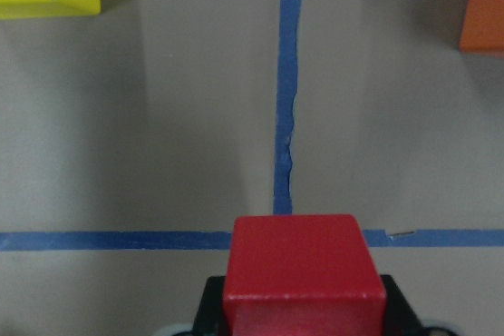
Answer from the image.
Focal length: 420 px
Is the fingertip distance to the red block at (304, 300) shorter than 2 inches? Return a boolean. True
